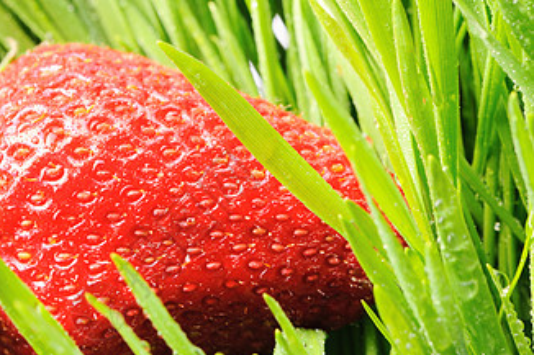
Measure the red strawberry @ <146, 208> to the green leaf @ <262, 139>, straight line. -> Roughly 2.5 cm.
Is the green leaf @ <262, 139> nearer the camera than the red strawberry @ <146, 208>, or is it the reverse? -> The green leaf.
